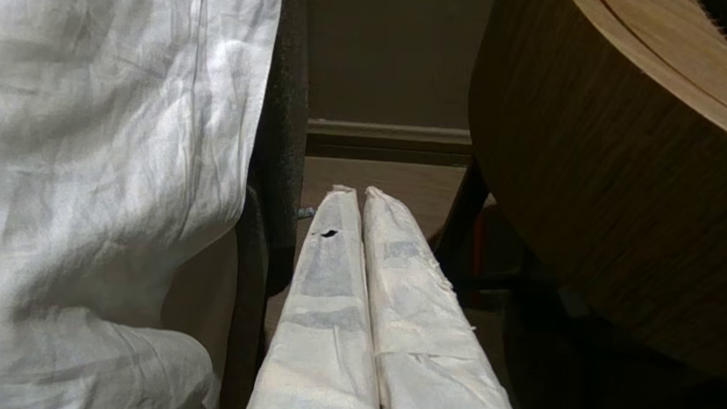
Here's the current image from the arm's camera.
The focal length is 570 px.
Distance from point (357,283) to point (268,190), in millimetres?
528 millimetres

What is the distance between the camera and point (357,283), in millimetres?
96 millimetres

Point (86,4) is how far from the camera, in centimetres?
21 centimetres

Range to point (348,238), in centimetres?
11 centimetres

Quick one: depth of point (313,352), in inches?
3 inches

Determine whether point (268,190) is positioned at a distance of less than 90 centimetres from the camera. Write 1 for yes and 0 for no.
1

